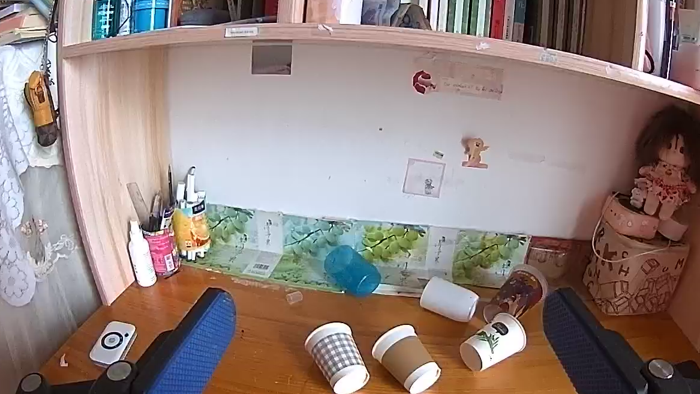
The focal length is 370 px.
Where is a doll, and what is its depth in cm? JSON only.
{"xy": [669, 175], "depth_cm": 59.8}
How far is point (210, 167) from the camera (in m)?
0.78
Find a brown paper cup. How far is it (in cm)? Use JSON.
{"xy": [406, 358], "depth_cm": 48.8}
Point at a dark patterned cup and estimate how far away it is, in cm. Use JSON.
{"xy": [520, 293], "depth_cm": 63.1}
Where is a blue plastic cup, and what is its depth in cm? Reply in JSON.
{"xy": [351, 271], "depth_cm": 71.1}
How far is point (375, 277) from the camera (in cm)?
71.2
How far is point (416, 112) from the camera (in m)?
0.72
